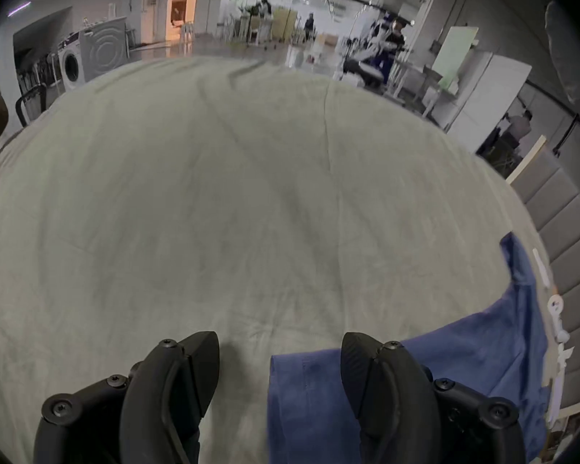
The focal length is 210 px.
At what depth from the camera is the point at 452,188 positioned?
0.968 ft

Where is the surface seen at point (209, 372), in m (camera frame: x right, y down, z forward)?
(-0.039, 0.069, 0.080)

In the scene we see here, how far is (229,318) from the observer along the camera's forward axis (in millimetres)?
109

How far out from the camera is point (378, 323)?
0.417 ft

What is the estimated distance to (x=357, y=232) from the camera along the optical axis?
170mm

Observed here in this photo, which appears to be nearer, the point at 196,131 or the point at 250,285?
the point at 250,285

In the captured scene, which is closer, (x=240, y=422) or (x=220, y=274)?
(x=240, y=422)

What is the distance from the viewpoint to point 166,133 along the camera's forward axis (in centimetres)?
19.4

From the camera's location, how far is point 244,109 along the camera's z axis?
258mm

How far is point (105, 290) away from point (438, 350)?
0.866 ft

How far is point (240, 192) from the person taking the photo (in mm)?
165

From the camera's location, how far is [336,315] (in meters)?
0.124

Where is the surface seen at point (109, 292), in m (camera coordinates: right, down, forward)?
(-0.117, 0.038, 0.095)

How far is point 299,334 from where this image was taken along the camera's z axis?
4.43 inches

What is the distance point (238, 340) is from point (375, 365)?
0.074 metres

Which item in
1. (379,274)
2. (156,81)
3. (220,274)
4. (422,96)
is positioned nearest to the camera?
(220,274)

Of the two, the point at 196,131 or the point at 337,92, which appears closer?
the point at 196,131

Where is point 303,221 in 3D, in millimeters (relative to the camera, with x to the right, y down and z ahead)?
(10, -8, 162)

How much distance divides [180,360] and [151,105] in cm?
34.6

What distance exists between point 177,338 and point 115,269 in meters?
0.066

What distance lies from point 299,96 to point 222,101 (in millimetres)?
154

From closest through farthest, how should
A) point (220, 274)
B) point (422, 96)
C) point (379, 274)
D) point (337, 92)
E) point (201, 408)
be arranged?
1. point (201, 408)
2. point (220, 274)
3. point (379, 274)
4. point (337, 92)
5. point (422, 96)

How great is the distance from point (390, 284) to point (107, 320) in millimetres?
203
